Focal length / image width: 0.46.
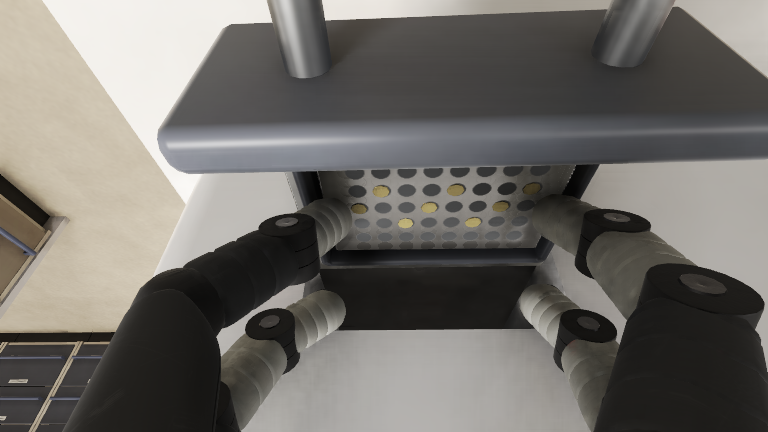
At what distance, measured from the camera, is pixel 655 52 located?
0.082 meters

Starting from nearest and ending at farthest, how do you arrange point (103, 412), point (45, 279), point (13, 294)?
point (103, 412) → point (13, 294) → point (45, 279)

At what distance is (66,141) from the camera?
57.26 inches

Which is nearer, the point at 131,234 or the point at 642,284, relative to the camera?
the point at 642,284

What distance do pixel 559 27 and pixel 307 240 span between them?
0.281 ft

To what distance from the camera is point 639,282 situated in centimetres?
7.8

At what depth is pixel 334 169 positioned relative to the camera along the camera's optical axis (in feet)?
0.253

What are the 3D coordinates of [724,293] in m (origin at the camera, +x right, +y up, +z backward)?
(0.062, -0.014, -0.067)

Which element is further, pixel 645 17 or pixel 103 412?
pixel 645 17

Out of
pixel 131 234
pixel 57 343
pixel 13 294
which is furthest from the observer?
pixel 57 343

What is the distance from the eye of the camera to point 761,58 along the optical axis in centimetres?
24.7

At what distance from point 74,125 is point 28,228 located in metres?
0.635

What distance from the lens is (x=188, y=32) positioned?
236 millimetres

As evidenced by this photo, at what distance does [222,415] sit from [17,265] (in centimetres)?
217.8

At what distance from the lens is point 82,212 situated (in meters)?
1.801

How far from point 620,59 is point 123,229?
7.595 feet

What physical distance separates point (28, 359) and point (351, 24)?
13.225ft

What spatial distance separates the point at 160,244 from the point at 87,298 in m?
1.061

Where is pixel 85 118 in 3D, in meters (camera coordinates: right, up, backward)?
(-1.121, 0.366, -1.368)

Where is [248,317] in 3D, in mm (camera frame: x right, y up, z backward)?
(-60, -45, -161)

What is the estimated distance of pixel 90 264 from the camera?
2181mm

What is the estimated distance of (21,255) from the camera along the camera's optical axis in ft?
5.291

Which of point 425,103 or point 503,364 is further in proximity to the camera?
point 503,364
